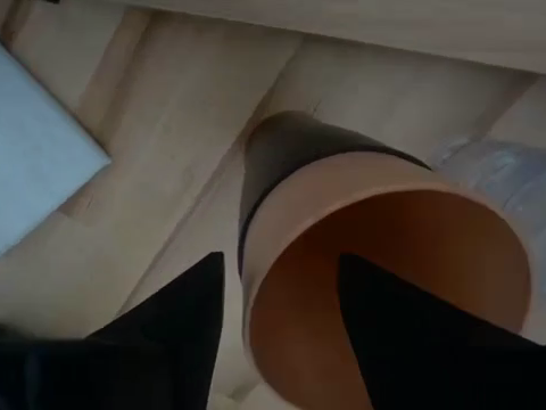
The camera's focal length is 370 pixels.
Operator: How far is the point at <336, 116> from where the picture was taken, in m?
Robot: 0.242 m
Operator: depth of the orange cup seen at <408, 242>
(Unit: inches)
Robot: 5.4 in
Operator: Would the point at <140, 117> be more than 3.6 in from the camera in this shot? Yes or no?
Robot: yes
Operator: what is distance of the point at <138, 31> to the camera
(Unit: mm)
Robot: 209 mm
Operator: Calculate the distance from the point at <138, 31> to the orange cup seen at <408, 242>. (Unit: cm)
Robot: 18.6 cm
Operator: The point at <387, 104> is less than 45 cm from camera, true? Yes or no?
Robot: yes
